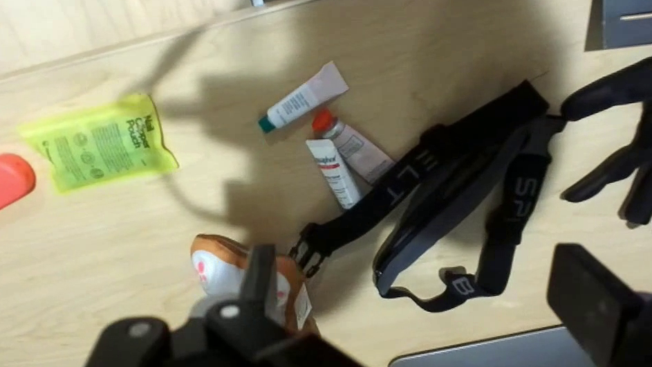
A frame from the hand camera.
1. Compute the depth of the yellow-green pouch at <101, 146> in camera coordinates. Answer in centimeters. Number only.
37.6
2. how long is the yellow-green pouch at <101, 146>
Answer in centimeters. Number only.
8.9
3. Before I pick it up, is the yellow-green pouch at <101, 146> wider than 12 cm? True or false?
false
